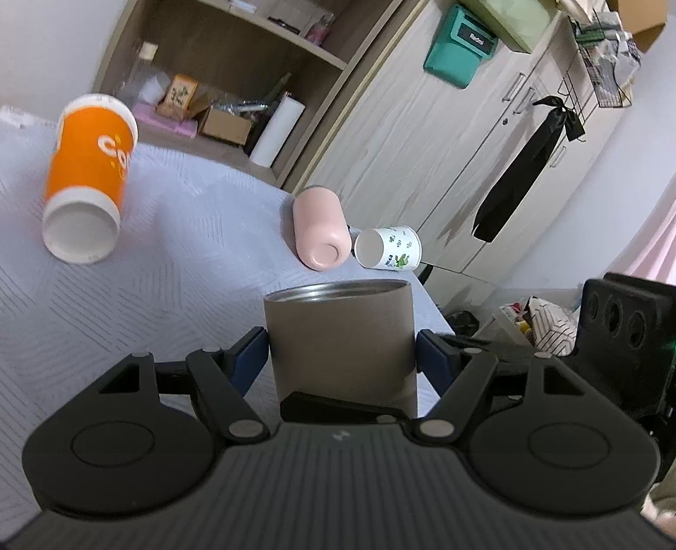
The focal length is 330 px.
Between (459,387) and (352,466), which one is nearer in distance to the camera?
(352,466)

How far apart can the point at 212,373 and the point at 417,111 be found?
2.302 ft

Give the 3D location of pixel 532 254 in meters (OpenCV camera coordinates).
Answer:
(0.876, -0.083, 1.275)

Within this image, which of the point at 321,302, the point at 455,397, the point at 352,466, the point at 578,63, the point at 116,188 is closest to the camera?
the point at 352,466

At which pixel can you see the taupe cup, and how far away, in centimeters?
[339, 337], 11.9 centimeters

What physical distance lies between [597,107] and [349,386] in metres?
1.330

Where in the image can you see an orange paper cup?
[89, 181]

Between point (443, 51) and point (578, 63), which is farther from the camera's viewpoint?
point (578, 63)

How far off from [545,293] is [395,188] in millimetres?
923

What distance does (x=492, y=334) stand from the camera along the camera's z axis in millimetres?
1020

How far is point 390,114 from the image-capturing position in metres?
0.620

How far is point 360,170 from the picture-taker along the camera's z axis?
69.5 cm

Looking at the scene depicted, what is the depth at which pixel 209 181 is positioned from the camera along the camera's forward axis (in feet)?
1.109

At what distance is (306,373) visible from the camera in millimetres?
125

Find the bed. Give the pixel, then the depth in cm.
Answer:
(169, 260), 23.1 cm

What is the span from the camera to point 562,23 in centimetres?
52.2

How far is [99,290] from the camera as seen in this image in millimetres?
172

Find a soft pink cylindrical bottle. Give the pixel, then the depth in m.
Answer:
(319, 229), 0.323 m

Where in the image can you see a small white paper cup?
(387, 249)

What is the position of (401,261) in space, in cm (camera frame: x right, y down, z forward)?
(8.5, -1.8, 43.4)

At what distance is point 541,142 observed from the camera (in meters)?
0.676

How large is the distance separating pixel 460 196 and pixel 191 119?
0.750 metres
